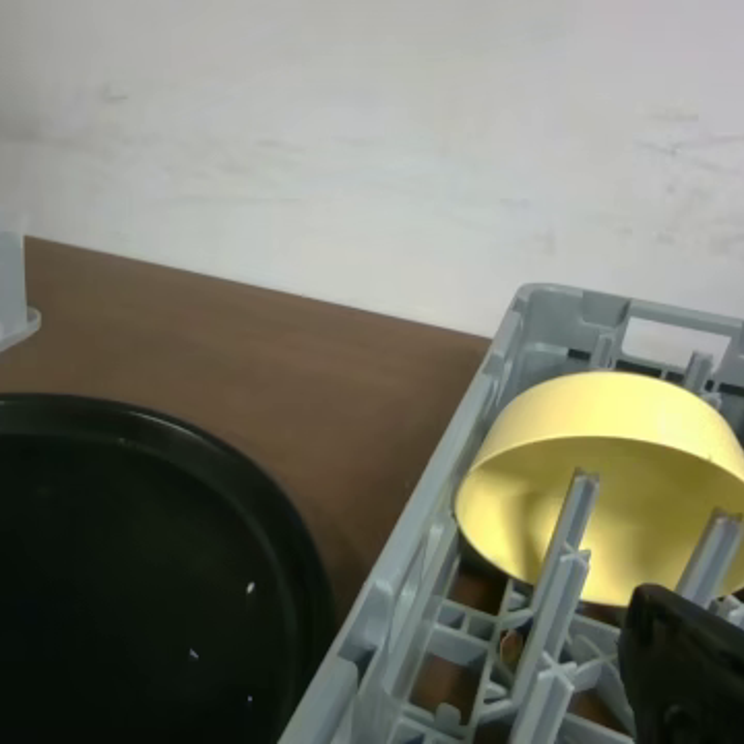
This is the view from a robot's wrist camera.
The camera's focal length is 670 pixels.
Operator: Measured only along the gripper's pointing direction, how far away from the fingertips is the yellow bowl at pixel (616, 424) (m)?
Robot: 0.139m
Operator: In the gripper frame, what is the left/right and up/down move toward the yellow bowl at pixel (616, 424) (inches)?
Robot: Right by 4.5in and down by 1.8in
